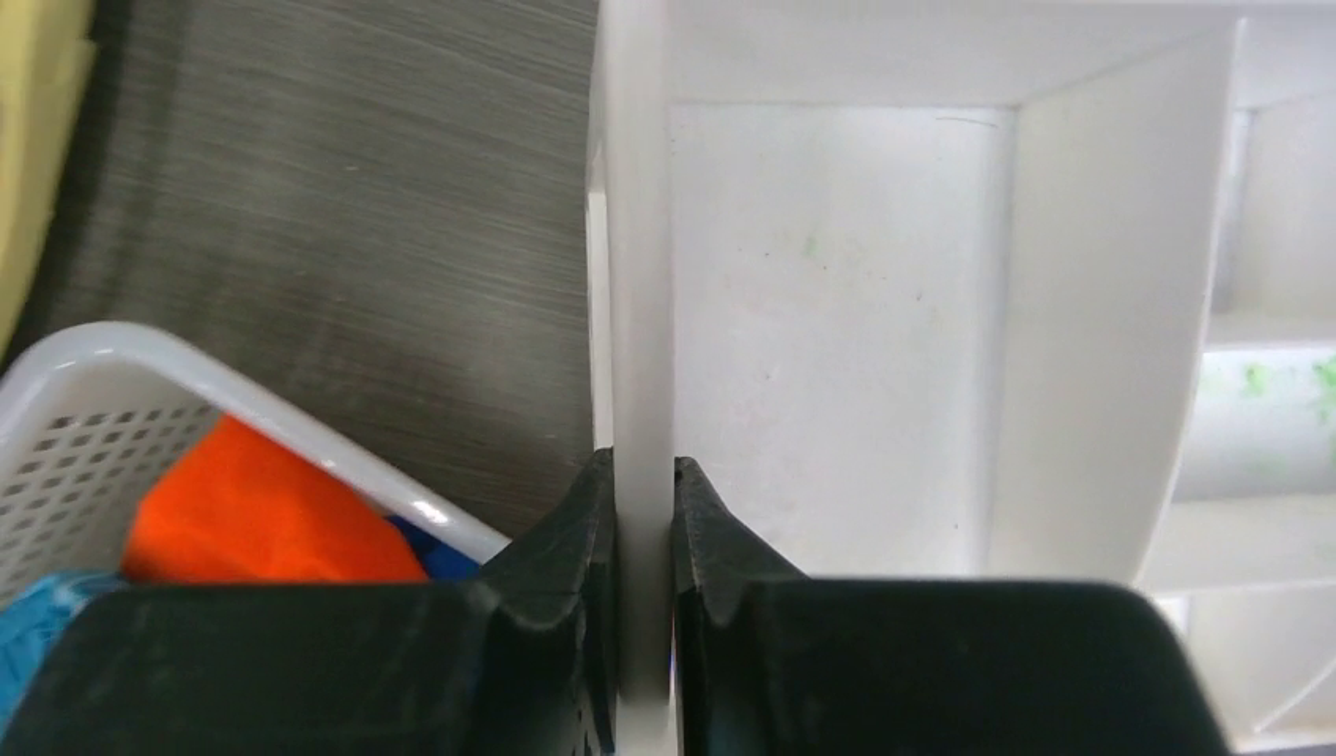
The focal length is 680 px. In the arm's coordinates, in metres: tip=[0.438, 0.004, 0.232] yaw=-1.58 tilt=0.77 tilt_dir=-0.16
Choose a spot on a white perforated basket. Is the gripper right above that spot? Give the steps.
White perforated basket: at (114, 392)
Spot straight below the gripper: (592, 375)
Offset right in the picture: about -0.184 m
Offset up in the picture: about 0.004 m
Picture right, in the arm's axes = (cos(yaw), sin(yaw)) = (cos(-1.58), sin(-1.58)) = (-0.009, -1.000)
Picture up, in the arm's axes = (-sin(yaw), cos(yaw)) = (1.000, -0.009)
Move = offset right * picture right + offset up * picture up = -0.184 * (-0.009, -1.000) + 0.004 * (1.000, -0.009) = (0.006, 0.184) m
New position = tip + move = (0.438, 0.004) + (0.006, 0.184) = (0.444, 0.188) m
Length of the move = sqrt(0.006^2 + 0.184^2) = 0.184 m
Lined up (within 0.02 m)? 0.184 >= 0.02, so no
